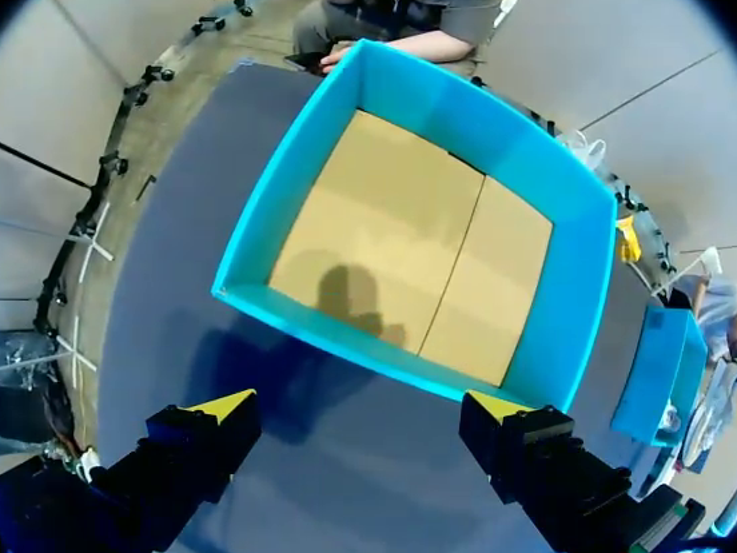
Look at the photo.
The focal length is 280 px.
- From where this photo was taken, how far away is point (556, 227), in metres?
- I'd estimate 0.379 metres.
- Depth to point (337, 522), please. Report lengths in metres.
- About 0.326 metres from the camera.
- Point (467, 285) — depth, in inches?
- I'd estimate 14.3 inches.
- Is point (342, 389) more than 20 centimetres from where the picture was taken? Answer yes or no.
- Yes
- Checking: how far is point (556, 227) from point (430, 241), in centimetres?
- Looks like 22.5 centimetres.
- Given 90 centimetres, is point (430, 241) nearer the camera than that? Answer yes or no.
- Yes
